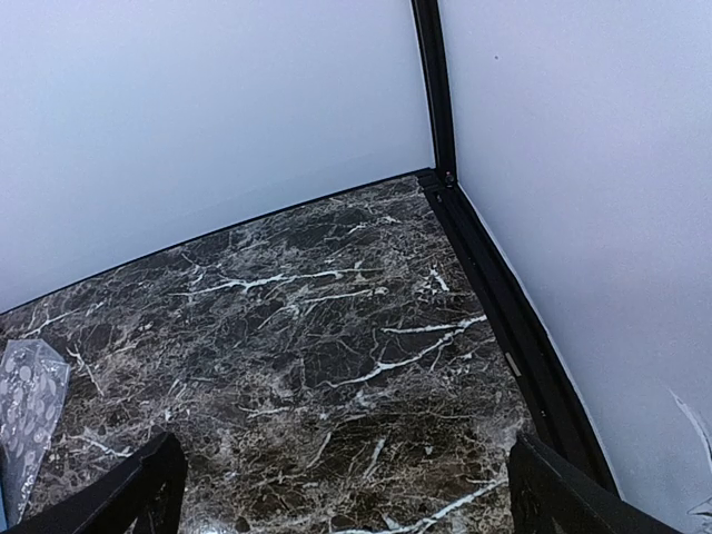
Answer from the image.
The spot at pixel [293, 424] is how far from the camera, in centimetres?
Depth: 36.6 centimetres.

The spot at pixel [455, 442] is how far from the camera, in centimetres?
Depth: 31.6 centimetres.

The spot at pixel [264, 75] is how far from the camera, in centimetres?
Depth: 48.9 centimetres.

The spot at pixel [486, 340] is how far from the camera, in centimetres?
Depth: 37.7 centimetres.

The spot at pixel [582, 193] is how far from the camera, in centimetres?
Depth: 26.6 centimetres.

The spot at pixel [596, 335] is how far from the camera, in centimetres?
Depth: 28.9 centimetres.

